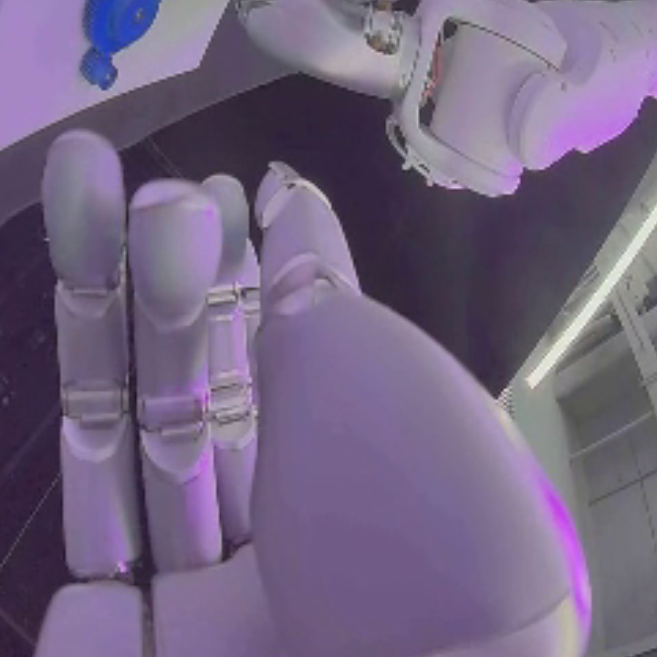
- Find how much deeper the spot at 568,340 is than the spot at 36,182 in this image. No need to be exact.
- Roughly 76 inches farther from the camera.
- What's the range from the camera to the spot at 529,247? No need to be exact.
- Depth: 43 inches.
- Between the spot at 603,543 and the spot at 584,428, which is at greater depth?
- The spot at 584,428 is deeper.
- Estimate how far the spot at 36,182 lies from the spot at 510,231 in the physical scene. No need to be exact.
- Straight line: 46 inches.
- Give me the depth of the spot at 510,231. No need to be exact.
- Approximately 42 inches.
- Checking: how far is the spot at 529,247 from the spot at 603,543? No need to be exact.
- ~87 inches
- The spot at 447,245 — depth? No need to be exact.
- It's roughly 43 inches from the lens.
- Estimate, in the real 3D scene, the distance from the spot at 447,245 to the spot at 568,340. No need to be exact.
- Around 66 inches, point to point.
